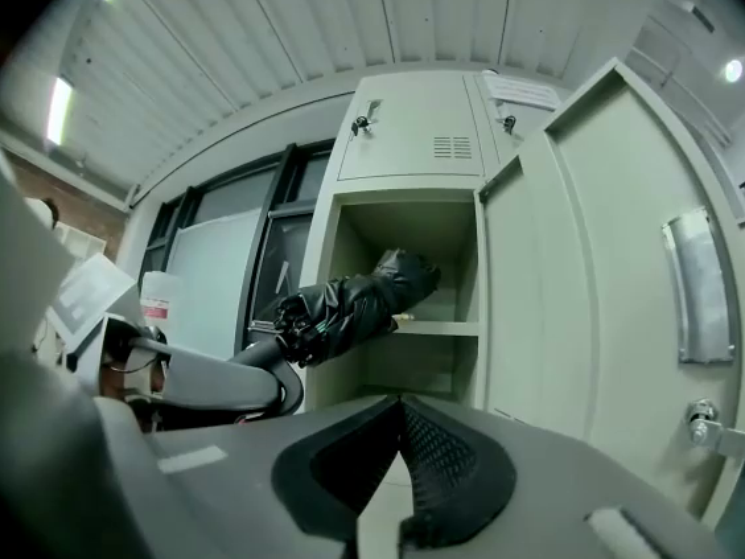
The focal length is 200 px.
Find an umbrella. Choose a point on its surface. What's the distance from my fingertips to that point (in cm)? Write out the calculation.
Where the fingertips would meet: at (388, 391), depth ≈ 10.7 cm
Umbrella: at (325, 320), depth ≈ 16.4 cm
Ahead = object depth - fingertip depth = 16.4 - 10.7 = 5.7 cm
Right of the fingertips ≈ -5.7 cm
Down from the fingertips ≈ -3.3 cm
Total distance = √(ahead² + right² + down²) = √(5.7² + (-5.7)² + (-3.3)²) = 8.7 cm
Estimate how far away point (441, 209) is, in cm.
33.9
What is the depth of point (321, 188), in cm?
32.0
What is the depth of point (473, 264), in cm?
40.0
